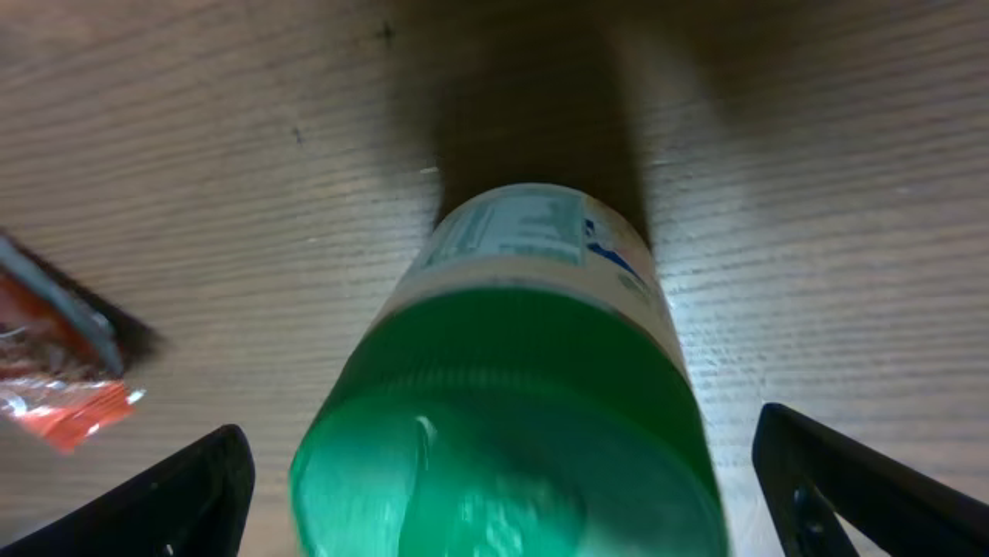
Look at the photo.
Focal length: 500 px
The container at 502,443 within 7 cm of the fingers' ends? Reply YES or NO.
YES
